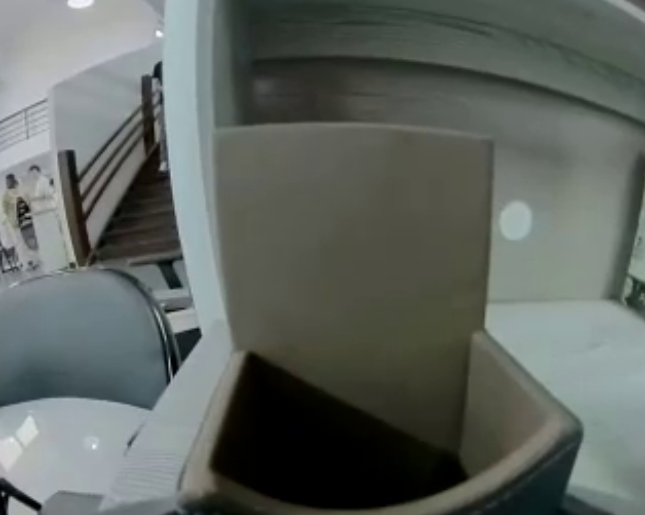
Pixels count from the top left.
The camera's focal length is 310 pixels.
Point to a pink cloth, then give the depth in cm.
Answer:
Pink cloth not visible
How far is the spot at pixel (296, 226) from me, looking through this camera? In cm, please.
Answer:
11.8
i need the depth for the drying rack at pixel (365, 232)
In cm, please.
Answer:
Not found
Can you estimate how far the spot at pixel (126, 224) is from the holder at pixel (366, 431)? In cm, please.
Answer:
420.1
